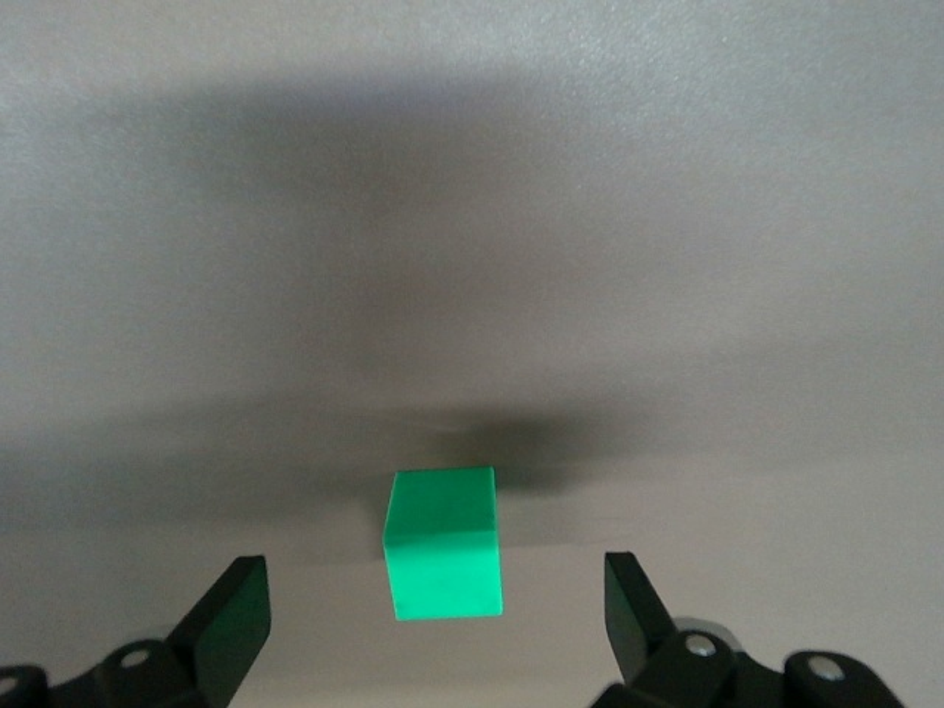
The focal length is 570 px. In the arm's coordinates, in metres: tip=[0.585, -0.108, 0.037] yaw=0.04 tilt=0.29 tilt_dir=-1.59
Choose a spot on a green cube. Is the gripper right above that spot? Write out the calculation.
Green cube: pixel (440, 531)
Spot straight below the gripper: (442, 517)
Offset right in the image: about 0.000 m
Offset up in the image: about -0.002 m
Image right, in the arm's axes = (cos(yaw), sin(yaw)) = (cos(0.04), sin(0.04)) = (0.999, 0.040)
Image up, in the arm's axes = (-sin(yaw), cos(yaw)) = (-0.040, 0.999)
Move = offset right * image right + offset up * image up = 0.000 * (0.999, 0.040) + (-0.002) * (-0.040, 0.999) = (0.000, -0.002) m
Goal = tip + move = (0.585, -0.108) + (0.000, -0.002) = (0.585, -0.110) m
Length of the move = sqrt(0.000^2 + (-0.002)^2) = 0.002 m
Lined up (within 0.02 m)? 0.002 < 0.02, so yes
